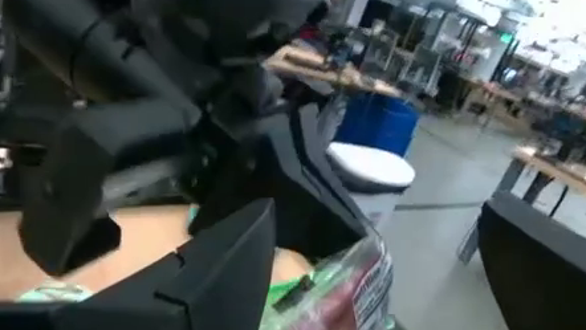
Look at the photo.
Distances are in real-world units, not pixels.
The straight-line distance between the spot at column 316, row 190 and the spot at column 123, row 137 is 3.5 in.
The spot at column 480, row 290 appears at a camera distance of 97.3 in.
From the look of it, the spot at column 455, row 228 is 124.1 in from the camera.
From the camera, the spot at column 316, row 190 is more distant than the spot at column 123, row 137 by 2.6 in.
A string stretched from the spot at column 480, row 290 to the spot at column 348, row 277 would measure 104.2 in.
